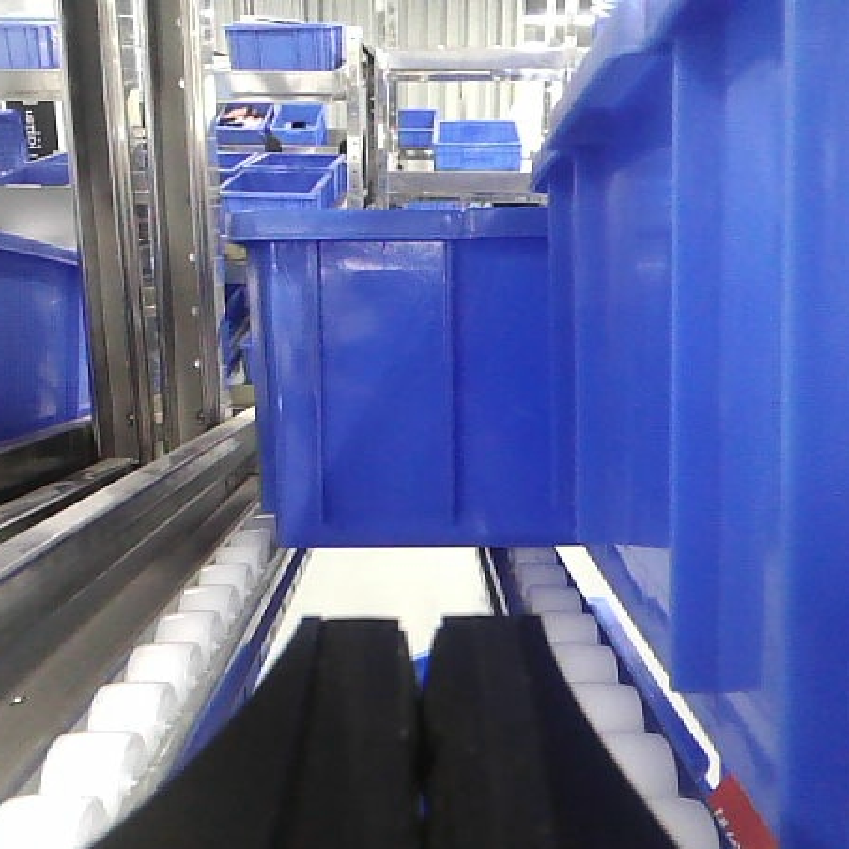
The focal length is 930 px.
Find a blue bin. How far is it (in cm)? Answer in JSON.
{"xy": [410, 348], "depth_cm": 48.9}
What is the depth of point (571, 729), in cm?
8.8
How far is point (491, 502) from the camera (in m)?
0.492
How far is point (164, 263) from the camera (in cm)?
87.6
